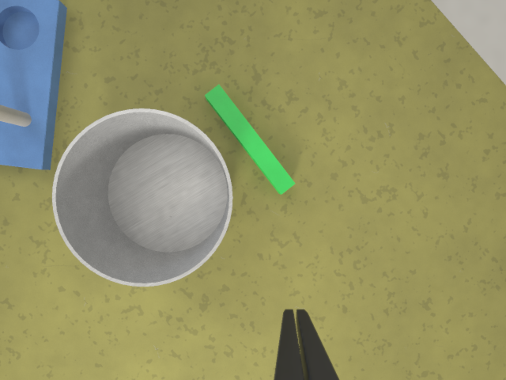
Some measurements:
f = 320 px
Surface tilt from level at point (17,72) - 0°
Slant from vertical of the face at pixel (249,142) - 89°
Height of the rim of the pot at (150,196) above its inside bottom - 8.0 cm
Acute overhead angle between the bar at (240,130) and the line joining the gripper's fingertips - 52°
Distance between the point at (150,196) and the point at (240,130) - 10.8 cm
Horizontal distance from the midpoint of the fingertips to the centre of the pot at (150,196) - 8.7 cm
